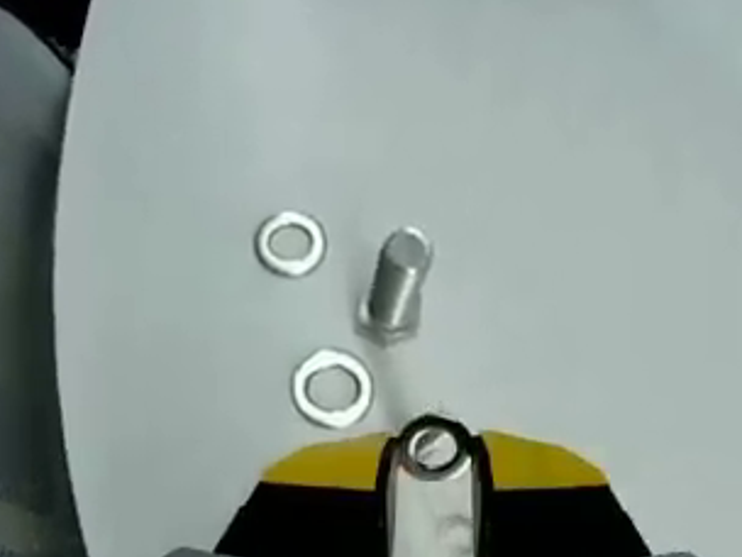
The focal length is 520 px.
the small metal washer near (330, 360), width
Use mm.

approximately 35 mm

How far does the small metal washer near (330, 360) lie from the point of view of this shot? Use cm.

approximately 22.5 cm

